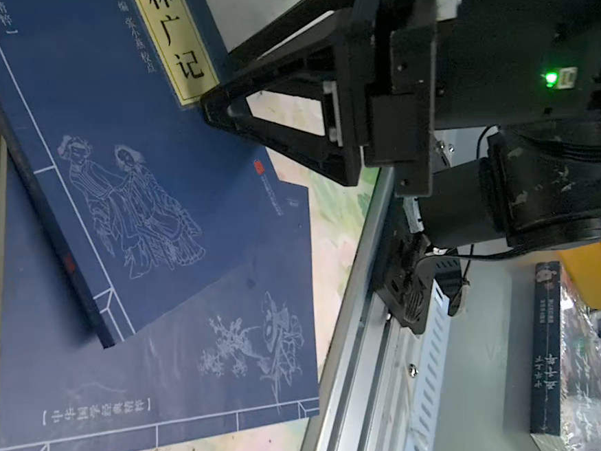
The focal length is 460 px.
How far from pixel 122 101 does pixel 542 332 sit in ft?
1.97

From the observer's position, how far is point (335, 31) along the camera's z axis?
17.8cm

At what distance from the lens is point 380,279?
0.37m

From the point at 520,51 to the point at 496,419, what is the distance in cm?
41.8

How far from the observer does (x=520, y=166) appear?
0.36 meters

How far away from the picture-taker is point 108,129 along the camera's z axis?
19.3cm

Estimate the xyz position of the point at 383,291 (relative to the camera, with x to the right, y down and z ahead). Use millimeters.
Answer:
(57, 48, 374)

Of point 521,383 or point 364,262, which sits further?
point 521,383

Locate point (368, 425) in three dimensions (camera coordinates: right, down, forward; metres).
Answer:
(0.042, 0.128, 0.332)

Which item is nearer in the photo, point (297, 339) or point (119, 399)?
point (119, 399)

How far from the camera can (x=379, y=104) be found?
7.11 inches

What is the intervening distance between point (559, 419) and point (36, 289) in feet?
1.90

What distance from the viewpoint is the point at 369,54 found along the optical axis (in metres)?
0.18

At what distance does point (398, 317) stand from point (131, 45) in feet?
0.90

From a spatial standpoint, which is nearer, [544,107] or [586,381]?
[544,107]

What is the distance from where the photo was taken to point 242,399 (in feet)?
0.77

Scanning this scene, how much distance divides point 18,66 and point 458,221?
1.078ft

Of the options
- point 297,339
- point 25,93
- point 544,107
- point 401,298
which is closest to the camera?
point 25,93

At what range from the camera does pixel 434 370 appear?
0.42 m

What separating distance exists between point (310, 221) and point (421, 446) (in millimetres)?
195

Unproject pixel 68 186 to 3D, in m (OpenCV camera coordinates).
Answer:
(-0.094, -0.015, 0.171)

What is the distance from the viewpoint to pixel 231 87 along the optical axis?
21.9 cm

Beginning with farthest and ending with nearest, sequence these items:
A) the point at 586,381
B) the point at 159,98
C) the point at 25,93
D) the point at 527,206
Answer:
the point at 586,381, the point at 527,206, the point at 159,98, the point at 25,93
